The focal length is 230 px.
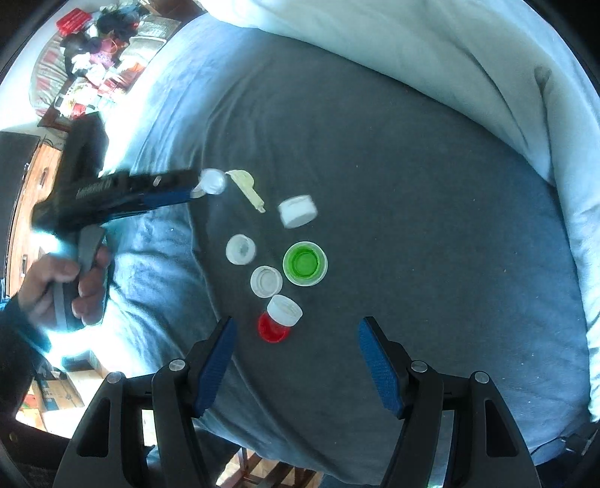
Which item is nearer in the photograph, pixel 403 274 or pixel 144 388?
pixel 144 388

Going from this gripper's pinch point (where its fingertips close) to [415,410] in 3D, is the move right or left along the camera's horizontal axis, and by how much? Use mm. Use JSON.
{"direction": "right", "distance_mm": 37}

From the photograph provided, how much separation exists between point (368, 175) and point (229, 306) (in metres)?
0.197

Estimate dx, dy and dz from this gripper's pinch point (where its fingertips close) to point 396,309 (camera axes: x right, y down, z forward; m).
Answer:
(0.086, 0.009, 0.050)

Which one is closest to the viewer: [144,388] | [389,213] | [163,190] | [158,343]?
[144,388]

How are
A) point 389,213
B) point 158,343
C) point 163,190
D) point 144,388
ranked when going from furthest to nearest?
point 158,343 > point 389,213 > point 163,190 > point 144,388

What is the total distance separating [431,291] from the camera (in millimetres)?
171

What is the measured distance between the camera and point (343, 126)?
8.80 inches

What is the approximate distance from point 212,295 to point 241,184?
129 mm

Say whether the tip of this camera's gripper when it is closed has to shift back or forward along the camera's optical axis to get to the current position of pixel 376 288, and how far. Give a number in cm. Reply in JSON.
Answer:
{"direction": "forward", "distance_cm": 5.9}

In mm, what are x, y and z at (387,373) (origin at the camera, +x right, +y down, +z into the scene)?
(36, 46, 76)

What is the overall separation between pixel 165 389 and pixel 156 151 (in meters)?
0.425

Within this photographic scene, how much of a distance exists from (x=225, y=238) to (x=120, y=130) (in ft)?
2.026

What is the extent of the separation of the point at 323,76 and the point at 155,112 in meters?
0.403

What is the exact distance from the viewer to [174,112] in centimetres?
34.9

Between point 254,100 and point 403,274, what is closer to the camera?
point 403,274

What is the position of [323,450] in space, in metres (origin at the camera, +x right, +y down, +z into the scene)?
(0.032, 0.214, 0.185)

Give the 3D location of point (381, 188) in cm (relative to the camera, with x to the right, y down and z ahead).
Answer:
(8.3, -6.5, 20.1)

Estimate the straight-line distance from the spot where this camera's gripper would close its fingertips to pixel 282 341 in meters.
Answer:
0.095

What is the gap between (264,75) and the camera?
0.924 ft

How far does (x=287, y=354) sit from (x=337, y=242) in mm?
117

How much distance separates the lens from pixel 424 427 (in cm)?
4.5

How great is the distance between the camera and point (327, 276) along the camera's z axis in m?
0.210

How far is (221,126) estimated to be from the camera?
28.4 cm

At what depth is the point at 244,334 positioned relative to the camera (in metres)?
0.226

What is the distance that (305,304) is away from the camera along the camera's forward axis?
8.29 inches

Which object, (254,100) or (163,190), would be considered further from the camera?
(254,100)
